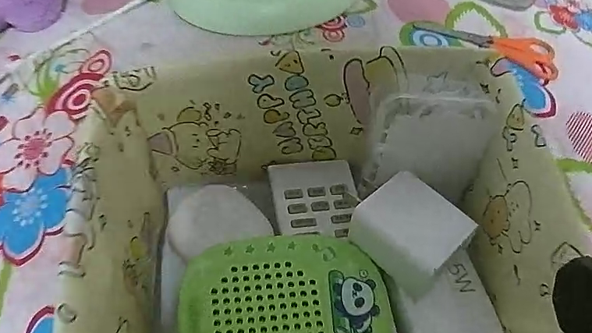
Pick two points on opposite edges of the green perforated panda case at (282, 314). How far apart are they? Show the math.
True size ≈ 9.2 cm
Edges: (179, 319), (391, 310)
Size in pixels = √((391 - 179)² + (319 - 310)²) = 212 px
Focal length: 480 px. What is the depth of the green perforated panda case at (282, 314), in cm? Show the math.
Depth = focal length × true size / size in pixels = 480 × 9.2 / 212 = 20.8 cm
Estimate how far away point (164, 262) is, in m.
0.259
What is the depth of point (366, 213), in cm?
20.6
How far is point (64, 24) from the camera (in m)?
0.393
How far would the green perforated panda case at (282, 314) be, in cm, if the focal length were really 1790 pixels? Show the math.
Depth = focal length × true size / size in pixels = 1790 × 9.2 / 212 = 77.7 cm
